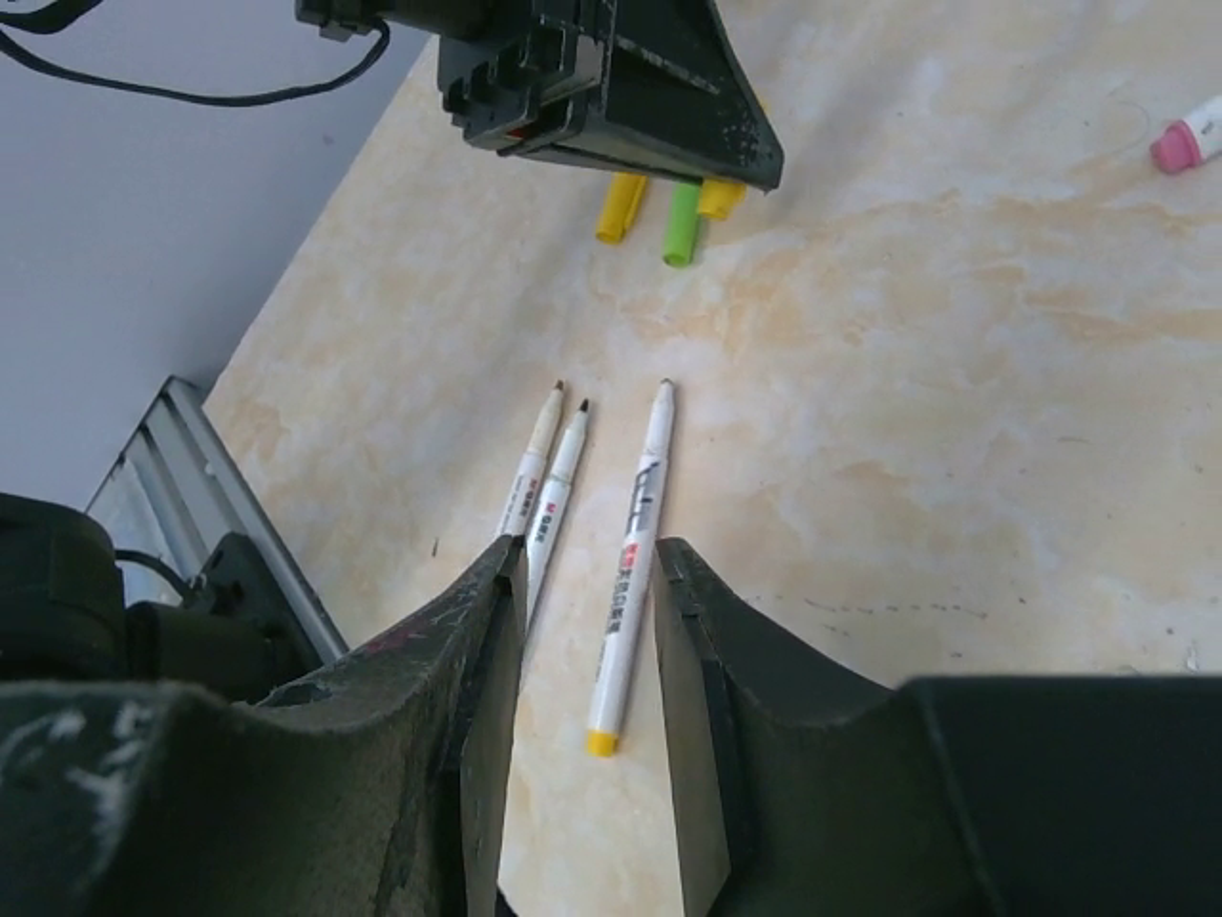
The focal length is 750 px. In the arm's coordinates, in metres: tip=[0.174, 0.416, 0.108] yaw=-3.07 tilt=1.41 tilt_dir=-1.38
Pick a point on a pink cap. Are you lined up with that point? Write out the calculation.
Pink cap: at (1177, 151)
Spot straight below the gripper: (782, 662)
Gap right in the picture ~ 0.130 m
Gap up in the picture ~ 0.112 m
Picture right, in the arm's axes = (cos(yaw), sin(yaw)) = (cos(-3.07), sin(-3.07)) = (-0.997, -0.072)
Picture up, in the arm's axes = (-sin(yaw), cos(yaw)) = (0.072, -0.997)
Move = gap right * picture right + gap up * picture up = 0.130 * (-0.997, -0.072) + 0.112 * (0.072, -0.997) = (-0.122, -0.121) m
Target = tip + move = (0.174, 0.416) + (-0.122, -0.121) = (0.052, 0.295) m
Length of the move = sqrt((-0.122)**2 + (-0.121)**2) = 0.172 m
Lined up (within 0.02 m)? 0.172 >= 0.02, so no
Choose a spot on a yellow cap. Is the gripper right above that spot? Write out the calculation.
Yellow cap: at (600, 744)
Spot straight below the gripper: (782, 662)
Gap right in the picture ~ -0.059 m
Gap up in the picture ~ -0.019 m
Picture right, in the arm's axes = (cos(yaw), sin(yaw)) = (cos(-3.07), sin(-3.07)) = (-0.997, -0.072)
Picture up, in the arm's axes = (-sin(yaw), cos(yaw)) = (0.072, -0.997)
Move = gap right * picture right + gap up * picture up = -0.059 * (-0.997, -0.072) + (-0.019) * (0.072, -0.997) = (0.057, 0.023) m
Target = tip + move = (0.174, 0.416) + (0.057, 0.023) = (0.231, 0.439) m
Length of the move = sqrt(0.057**2 + 0.023**2) = 0.061 m
Lined up (within 0.02 m)? 0.061 >= 0.02, so no
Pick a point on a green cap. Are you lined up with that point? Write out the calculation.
Green cap: at (680, 228)
Spot straight below the gripper: (782, 662)
Gap right in the picture ~ -0.014 m
Gap up in the picture ~ 0.164 m
Picture right, in the arm's axes = (cos(yaw), sin(yaw)) = (cos(-3.07), sin(-3.07)) = (-0.997, -0.072)
Picture up, in the arm's axes = (-sin(yaw), cos(yaw)) = (0.072, -0.997)
Move = gap right * picture right + gap up * picture up = -0.014 * (-0.997, -0.072) + 0.164 * (0.072, -0.997) = (0.026, -0.163) m
Target = tip + move = (0.174, 0.416) + (0.026, -0.163) = (0.200, 0.253) m
Length of the move = sqrt(0.026**2 + (-0.163)**2) = 0.165 m
Lined up (within 0.02 m)? 0.165 >= 0.02, so no
